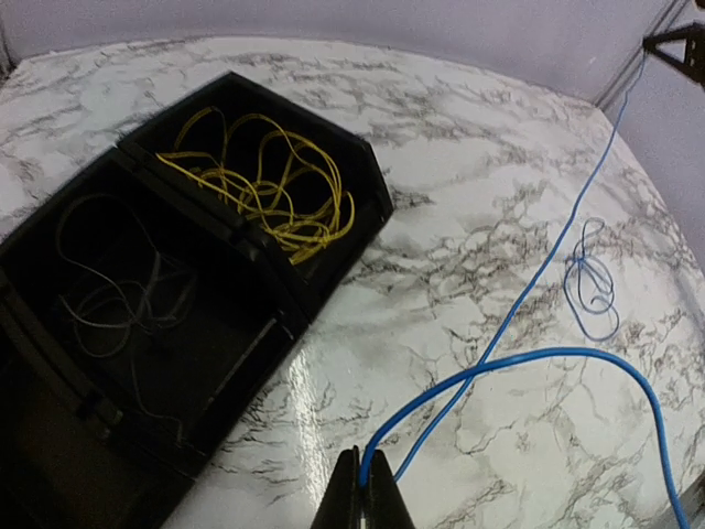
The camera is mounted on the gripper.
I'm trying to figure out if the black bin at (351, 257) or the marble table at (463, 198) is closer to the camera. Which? Closer: the black bin
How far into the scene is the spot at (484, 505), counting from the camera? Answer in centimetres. 23 cm or so.
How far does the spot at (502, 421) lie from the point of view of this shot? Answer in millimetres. It's 263 mm away.
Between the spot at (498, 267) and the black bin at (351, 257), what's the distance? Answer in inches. It's about 6 in.
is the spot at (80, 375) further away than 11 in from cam no
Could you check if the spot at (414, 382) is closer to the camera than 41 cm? yes
